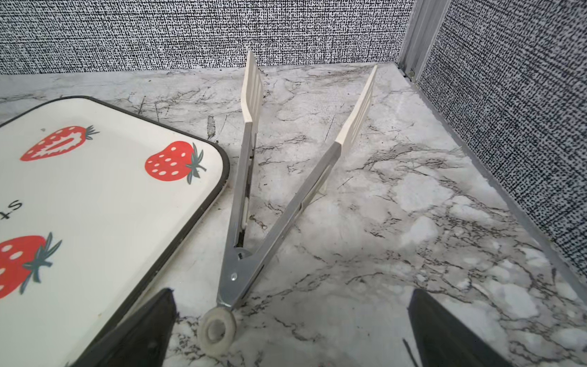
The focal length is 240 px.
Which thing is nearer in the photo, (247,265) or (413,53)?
(247,265)

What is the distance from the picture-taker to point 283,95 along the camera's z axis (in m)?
0.330

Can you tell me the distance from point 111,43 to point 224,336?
0.461 meters

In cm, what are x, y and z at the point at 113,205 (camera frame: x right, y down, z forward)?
(-16.1, 1.8, 21.2)

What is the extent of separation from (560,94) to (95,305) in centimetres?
44.1

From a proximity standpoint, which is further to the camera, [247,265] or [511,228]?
[511,228]

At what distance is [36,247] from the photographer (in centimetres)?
18.8

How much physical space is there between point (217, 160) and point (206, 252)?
0.274 ft

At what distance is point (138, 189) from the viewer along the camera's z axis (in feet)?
0.729

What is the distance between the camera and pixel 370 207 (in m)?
0.218

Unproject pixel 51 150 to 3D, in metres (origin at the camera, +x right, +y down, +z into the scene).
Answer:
(-0.260, -0.033, 0.252)

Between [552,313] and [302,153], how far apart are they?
0.740 ft

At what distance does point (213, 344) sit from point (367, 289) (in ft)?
0.352

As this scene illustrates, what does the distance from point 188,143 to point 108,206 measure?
0.088 m

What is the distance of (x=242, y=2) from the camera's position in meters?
0.356

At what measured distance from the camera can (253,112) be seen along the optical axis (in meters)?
0.239

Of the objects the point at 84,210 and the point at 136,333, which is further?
the point at 84,210

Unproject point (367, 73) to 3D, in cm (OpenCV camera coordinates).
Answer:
(12.0, -17.0, 37.4)

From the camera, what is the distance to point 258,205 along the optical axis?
8.57 inches

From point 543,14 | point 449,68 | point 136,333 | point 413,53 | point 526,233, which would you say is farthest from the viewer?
point 413,53

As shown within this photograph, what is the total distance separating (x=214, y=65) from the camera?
41.4cm

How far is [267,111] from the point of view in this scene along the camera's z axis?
0.308 meters

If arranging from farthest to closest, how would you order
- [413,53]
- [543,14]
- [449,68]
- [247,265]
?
[413,53] > [449,68] > [543,14] > [247,265]
